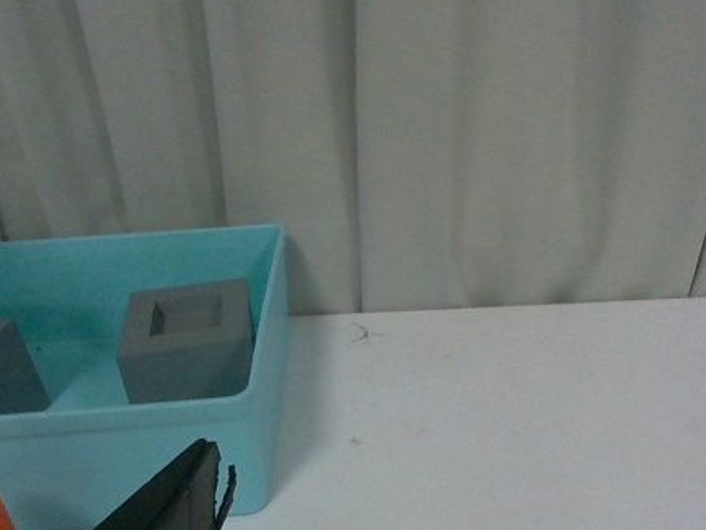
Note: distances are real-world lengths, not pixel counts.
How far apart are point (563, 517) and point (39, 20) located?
0.50 m

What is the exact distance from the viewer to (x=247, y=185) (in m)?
0.55

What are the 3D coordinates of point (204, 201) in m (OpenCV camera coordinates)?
(-0.126, -0.054, 0.570)

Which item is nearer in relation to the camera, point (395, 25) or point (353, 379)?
point (395, 25)

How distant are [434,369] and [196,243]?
0.750 ft

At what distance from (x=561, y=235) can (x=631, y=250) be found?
67 mm

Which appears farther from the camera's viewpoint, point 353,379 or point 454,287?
point 454,287

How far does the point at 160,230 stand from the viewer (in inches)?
22.91

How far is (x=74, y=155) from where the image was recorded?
55.1 cm

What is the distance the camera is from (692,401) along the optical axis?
47.9 cm

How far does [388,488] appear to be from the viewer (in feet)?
1.40

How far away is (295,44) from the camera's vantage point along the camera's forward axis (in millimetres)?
495

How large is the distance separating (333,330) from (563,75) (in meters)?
0.29

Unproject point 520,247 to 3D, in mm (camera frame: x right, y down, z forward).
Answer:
(154, -16, 586)

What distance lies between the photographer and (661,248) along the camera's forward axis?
0.57 metres

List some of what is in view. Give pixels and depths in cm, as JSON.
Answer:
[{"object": "box", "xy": [79, 463], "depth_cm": 37.9}]

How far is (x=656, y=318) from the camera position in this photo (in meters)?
0.58

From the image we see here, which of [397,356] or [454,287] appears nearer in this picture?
[397,356]
